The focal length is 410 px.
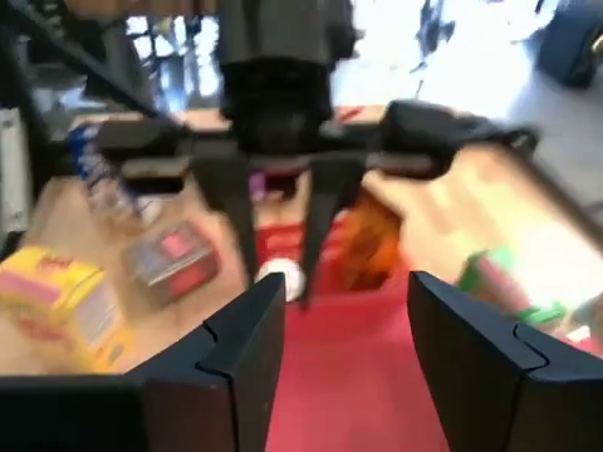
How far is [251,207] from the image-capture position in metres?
0.20

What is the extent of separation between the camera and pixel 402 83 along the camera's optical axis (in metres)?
2.91

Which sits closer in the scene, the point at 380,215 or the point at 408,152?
the point at 408,152

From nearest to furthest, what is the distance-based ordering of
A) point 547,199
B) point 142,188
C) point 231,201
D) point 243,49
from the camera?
point 243,49 < point 231,201 < point 142,188 < point 547,199

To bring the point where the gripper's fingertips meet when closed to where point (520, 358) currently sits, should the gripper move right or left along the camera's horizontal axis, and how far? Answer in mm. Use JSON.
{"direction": "right", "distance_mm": 19}

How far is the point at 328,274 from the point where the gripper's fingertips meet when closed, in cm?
36.8

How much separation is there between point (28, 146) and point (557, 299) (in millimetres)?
622

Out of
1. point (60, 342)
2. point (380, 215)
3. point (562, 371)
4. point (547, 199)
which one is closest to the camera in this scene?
point (562, 371)

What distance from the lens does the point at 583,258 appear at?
1.661 ft

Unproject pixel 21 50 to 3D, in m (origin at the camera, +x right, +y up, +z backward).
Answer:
(-0.326, 0.205, -0.487)

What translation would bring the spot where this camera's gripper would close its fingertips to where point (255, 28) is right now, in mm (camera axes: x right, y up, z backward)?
(-33, 98, -57)

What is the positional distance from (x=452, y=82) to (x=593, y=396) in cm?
331.7

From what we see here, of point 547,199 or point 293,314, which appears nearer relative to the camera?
point 293,314

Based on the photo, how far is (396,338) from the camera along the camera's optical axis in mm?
412

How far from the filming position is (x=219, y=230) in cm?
52.7

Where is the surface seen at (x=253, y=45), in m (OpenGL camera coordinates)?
(-0.019, 0.073, -0.167)

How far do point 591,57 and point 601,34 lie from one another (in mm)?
151

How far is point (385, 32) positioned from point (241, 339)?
3773mm

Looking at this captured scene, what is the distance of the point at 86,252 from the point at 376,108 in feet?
1.80

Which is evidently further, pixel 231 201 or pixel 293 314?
pixel 293 314

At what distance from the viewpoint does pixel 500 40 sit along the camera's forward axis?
3.49 meters

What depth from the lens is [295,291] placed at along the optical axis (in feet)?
0.60

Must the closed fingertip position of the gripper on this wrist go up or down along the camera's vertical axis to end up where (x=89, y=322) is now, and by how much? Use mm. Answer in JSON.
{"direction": "down", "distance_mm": 54}

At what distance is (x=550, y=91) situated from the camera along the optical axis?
2954 millimetres

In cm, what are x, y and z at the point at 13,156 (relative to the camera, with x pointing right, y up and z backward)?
(-35.7, 8.7, -51.9)

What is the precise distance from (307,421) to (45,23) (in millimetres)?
520

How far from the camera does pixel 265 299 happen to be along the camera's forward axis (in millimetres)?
88
